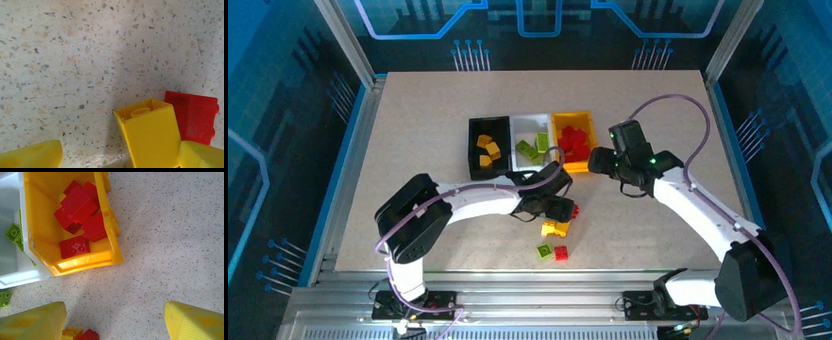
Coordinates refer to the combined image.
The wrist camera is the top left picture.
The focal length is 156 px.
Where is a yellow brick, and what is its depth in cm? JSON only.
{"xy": [151, 143], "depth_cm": 8.8}
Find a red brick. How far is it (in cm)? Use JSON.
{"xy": [193, 118], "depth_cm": 9.3}
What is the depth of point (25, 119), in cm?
10.5
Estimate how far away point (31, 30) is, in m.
0.102
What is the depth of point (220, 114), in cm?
13.3
